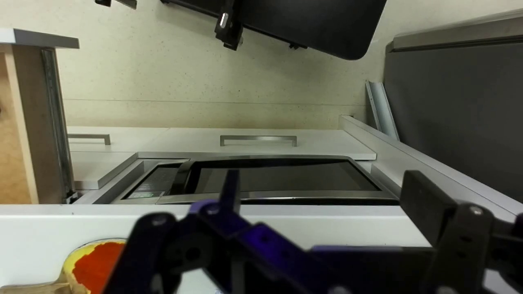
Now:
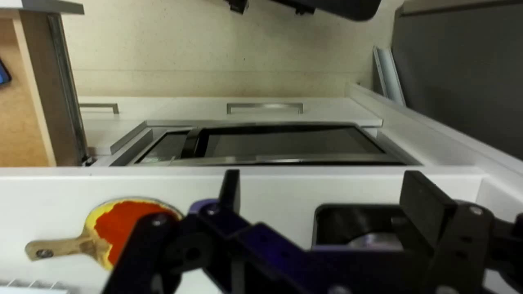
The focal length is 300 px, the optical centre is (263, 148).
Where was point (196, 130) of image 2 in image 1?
[188, 163]
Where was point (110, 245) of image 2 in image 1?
[88, 291]
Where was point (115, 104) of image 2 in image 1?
[107, 135]
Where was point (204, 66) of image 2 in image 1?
[199, 97]
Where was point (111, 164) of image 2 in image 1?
[95, 201]
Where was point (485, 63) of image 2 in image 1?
[476, 100]
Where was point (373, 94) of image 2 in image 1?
[366, 127]
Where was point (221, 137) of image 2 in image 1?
[213, 171]
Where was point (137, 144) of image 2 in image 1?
[126, 177]
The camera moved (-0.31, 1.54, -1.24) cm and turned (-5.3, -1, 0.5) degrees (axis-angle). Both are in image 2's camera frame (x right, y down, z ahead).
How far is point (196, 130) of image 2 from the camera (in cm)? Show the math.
Same point in image 1: (188, 163)
Lens distortion: small
Without the rotation = (188, 163) rotated by (5.3, 1, -0.5) degrees = (194, 136)
Shift in y = 136 - 130 = 6 px, too small to triangulate
Depth ≈ 78.0 cm
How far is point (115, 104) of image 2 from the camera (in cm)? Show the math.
Same point in image 1: (107, 135)
Lens distortion: small
Without the rotation = (107, 135) rotated by (5.3, 1, -0.5) degrees = (112, 109)
Shift in y = 109 - 104 = 5 px, too small to triangulate
Depth ≈ 92.8 cm
